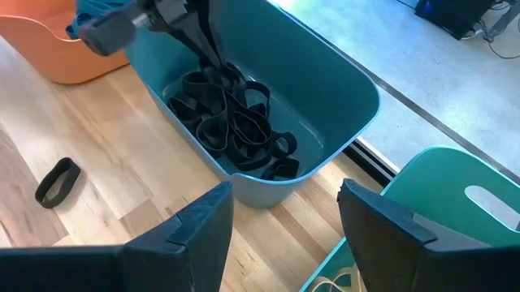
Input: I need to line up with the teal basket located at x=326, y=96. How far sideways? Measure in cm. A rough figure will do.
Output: 7 cm right, roughly.
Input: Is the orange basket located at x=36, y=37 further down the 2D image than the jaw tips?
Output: No.
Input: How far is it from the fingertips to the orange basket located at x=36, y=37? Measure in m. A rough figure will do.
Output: Around 0.35 m to the orange basket located at x=36, y=37.
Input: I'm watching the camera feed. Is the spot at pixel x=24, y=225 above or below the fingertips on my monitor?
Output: In the frame, the spot at pixel x=24, y=225 is below the fingertips.
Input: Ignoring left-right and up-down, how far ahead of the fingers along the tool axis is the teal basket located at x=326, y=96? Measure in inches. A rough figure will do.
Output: Roughly 10 in.
